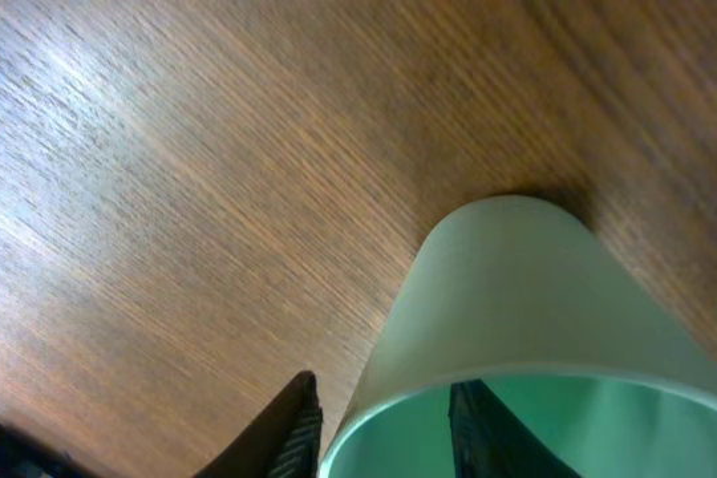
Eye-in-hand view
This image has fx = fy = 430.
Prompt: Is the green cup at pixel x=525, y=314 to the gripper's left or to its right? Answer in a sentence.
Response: Relative to the gripper, the green cup at pixel x=525, y=314 is on the right.

